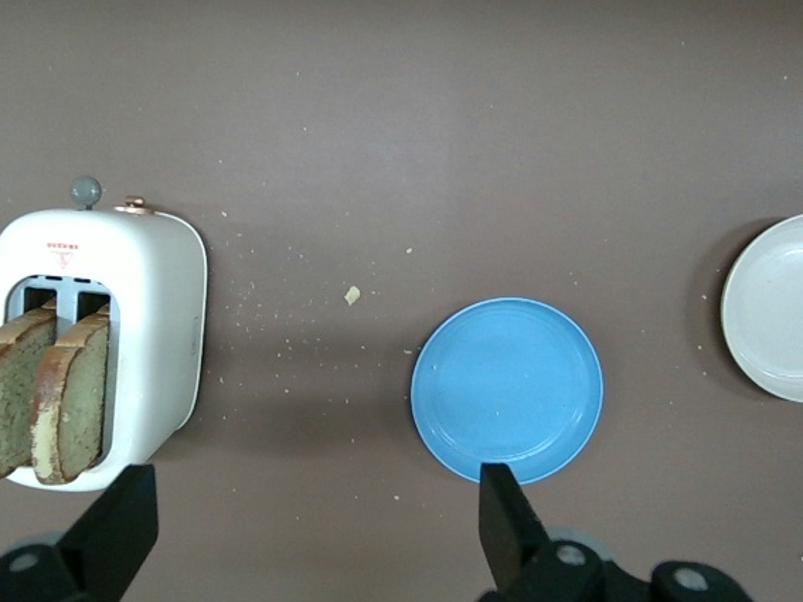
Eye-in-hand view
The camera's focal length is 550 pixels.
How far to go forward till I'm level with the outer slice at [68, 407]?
19.8 cm
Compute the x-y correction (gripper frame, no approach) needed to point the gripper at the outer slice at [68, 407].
left by 18.2 cm and down by 4.9 cm
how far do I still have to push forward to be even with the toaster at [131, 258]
25.8 cm
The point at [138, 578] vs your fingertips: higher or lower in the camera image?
lower
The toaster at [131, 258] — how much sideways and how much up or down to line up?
left by 16.1 cm and up by 4.7 cm
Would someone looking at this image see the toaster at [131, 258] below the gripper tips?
no
